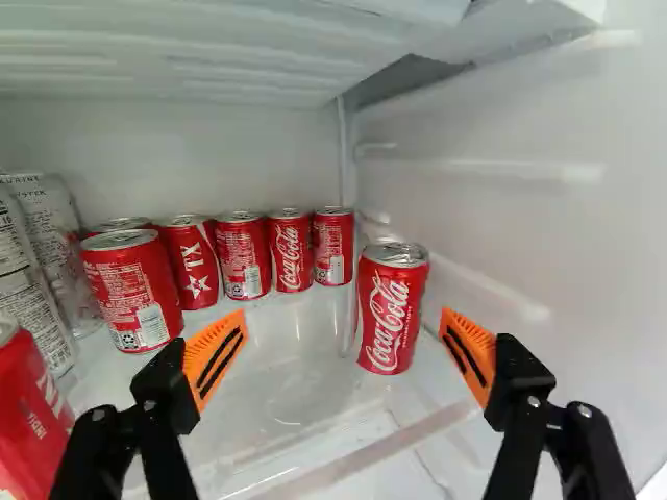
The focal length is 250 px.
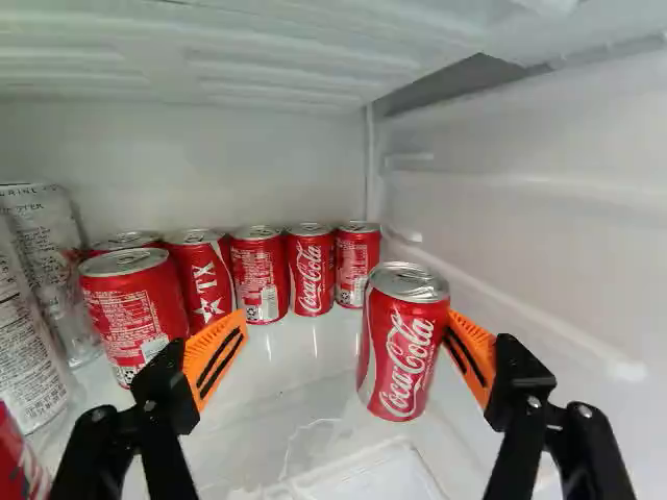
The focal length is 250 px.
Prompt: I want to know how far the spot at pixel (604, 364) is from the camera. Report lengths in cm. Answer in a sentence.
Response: From where the picture was taken, the spot at pixel (604, 364) is about 13 cm away.

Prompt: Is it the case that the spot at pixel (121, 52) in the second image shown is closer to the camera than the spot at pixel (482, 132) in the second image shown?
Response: yes

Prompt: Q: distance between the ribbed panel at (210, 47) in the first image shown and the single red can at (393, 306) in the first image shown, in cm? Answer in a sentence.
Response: Measured in 3D, the distance from the ribbed panel at (210, 47) in the first image shown to the single red can at (393, 306) in the first image shown is 19 cm.

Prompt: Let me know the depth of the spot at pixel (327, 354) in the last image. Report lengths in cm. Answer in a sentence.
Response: From where the picture was taken, the spot at pixel (327, 354) in the last image is about 36 cm away.

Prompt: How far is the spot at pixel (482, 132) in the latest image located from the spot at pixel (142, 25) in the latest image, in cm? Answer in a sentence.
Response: The spot at pixel (482, 132) in the latest image and the spot at pixel (142, 25) in the latest image sit about 21 cm from each other.

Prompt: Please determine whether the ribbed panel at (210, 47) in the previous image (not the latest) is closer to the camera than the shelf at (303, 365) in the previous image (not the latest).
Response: yes

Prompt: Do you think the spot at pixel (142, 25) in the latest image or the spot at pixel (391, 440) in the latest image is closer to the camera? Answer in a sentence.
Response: Between the spot at pixel (142, 25) in the latest image and the spot at pixel (391, 440) in the latest image, the lens is nearest to the spot at pixel (142, 25) in the latest image.

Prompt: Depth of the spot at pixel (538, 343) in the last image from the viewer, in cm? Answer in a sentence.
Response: From where the picture was taken, the spot at pixel (538, 343) in the last image is about 17 cm away.

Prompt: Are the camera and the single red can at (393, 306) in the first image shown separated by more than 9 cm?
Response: yes

